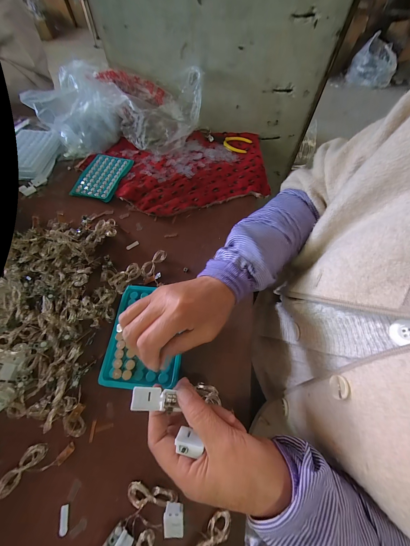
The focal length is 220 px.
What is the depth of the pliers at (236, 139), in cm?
51.7
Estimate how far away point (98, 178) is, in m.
0.47
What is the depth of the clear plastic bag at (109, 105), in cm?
47.9
